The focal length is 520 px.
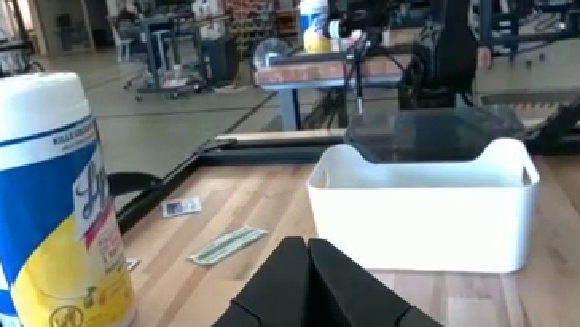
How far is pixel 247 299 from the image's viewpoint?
2.95 inches

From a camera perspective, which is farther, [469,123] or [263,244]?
[469,123]

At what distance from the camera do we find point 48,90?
13.32 inches

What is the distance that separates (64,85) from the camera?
1.156ft

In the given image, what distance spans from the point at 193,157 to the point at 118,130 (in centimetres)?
338.6

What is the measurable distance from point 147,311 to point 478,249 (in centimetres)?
28.6

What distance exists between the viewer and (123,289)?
0.414 metres

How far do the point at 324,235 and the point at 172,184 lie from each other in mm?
344

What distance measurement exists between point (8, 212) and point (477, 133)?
0.457 metres

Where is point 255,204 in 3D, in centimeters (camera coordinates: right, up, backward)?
(-4.4, -5.2, -64.9)

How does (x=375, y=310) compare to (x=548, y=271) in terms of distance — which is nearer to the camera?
(x=375, y=310)

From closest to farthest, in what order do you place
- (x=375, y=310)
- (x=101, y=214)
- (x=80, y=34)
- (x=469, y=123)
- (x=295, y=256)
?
(x=375, y=310), (x=295, y=256), (x=101, y=214), (x=469, y=123), (x=80, y=34)

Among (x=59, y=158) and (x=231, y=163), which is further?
(x=231, y=163)

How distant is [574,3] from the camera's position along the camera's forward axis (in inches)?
154.51

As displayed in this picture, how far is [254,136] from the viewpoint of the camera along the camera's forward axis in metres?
0.882

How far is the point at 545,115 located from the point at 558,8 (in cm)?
377.1

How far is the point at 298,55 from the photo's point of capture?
1898mm

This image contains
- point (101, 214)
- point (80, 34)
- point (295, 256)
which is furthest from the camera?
point (80, 34)

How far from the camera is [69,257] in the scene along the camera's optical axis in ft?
1.199

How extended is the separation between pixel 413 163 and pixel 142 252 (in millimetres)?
304

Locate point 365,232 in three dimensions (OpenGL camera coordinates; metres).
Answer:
(0.064, -0.059, -0.444)

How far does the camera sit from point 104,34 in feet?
16.817

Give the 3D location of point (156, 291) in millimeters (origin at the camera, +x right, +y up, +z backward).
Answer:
(-125, -119, -474)
